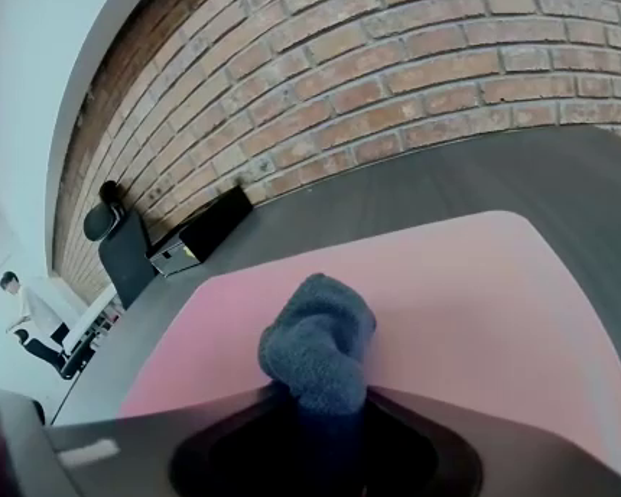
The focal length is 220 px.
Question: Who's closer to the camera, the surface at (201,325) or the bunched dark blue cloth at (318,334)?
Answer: the bunched dark blue cloth at (318,334)

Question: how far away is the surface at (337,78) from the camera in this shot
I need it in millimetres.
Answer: 401 mm

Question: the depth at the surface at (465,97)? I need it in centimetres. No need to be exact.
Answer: 34 cm

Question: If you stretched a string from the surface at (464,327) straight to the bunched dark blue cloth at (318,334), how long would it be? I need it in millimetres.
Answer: 90 mm

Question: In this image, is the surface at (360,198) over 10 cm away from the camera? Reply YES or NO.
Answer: YES

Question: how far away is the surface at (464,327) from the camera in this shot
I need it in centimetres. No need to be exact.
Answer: 11 cm

